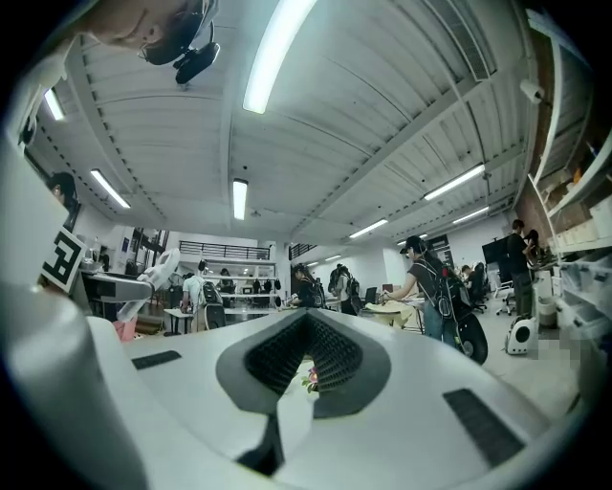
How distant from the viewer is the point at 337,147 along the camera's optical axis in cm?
176.1

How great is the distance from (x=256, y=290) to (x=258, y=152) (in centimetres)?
295.4

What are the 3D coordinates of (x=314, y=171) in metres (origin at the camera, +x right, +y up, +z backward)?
(0.086, 1.107, -2.200)

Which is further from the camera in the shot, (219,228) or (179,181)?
(219,228)

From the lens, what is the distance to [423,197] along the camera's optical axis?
2837mm

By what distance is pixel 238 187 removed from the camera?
1.840 metres

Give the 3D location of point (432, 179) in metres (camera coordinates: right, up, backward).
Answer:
(2.449, 1.207, -2.213)

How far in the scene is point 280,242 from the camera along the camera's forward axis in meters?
4.593

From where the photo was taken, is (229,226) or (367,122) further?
(229,226)

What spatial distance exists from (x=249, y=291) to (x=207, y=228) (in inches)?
90.32

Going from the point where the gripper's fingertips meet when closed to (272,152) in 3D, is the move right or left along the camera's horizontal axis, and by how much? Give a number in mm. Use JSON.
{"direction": "left", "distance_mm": 500}

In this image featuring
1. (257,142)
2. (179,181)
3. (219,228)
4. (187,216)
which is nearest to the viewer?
(257,142)

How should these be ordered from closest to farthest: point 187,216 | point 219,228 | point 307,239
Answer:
1. point 187,216
2. point 219,228
3. point 307,239

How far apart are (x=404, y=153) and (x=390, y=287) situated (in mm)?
4112

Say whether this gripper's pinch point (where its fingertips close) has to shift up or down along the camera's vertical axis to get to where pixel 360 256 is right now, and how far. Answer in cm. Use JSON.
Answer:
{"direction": "down", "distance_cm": 52.7}

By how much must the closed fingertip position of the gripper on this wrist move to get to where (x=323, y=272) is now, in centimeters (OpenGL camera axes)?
(61.1, -123.6, -564.7)

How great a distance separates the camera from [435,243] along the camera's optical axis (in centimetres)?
460.7

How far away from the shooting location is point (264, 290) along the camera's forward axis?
11.424 ft

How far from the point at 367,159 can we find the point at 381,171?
0.422m

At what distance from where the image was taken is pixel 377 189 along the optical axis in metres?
2.680

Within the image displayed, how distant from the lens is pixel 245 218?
3.610 metres

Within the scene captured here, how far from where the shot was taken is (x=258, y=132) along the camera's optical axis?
146.2 cm

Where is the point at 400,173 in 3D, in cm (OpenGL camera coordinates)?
(162.0, 118.5, -218.4)

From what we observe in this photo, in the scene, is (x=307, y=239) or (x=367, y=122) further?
(x=307, y=239)

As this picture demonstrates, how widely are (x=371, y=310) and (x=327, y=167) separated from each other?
2043 millimetres

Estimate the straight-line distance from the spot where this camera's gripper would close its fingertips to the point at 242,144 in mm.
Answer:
2161

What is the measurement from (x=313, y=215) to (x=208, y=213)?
2.650 metres
